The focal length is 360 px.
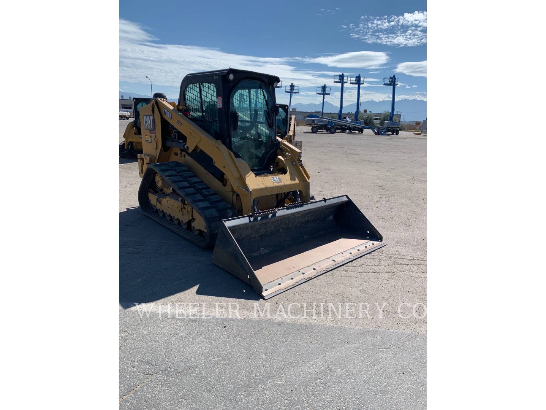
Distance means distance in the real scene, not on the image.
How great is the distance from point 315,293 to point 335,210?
7.26 feet

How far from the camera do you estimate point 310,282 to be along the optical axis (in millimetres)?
4364

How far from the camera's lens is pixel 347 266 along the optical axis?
484 cm

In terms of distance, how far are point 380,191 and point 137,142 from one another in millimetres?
9206

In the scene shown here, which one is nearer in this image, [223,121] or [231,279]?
[231,279]

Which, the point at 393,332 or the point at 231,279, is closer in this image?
the point at 393,332

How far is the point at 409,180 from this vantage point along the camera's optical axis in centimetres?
1138

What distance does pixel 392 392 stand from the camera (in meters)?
2.63

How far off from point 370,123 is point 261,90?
1995 inches

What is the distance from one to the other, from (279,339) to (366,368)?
78 cm

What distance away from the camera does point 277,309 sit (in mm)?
3738

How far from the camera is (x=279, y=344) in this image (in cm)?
313

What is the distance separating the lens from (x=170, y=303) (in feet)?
12.4

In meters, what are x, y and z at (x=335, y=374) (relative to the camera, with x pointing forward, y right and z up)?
(2.79, 0.49, -1.33)

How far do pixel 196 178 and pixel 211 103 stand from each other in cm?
128

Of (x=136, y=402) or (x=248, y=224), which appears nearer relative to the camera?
(x=136, y=402)

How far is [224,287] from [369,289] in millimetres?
1718

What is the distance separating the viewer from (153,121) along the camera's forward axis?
22.8ft

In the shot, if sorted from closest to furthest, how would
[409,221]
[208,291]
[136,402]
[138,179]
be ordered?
1. [136,402]
2. [208,291]
3. [409,221]
4. [138,179]

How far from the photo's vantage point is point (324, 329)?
134 inches

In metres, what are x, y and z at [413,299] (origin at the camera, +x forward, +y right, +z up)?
(4.04, 1.60, -1.07)

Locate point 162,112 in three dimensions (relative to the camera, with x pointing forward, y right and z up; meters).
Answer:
(6.73, -2.10, 1.75)

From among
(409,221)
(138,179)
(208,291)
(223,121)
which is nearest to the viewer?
(208,291)
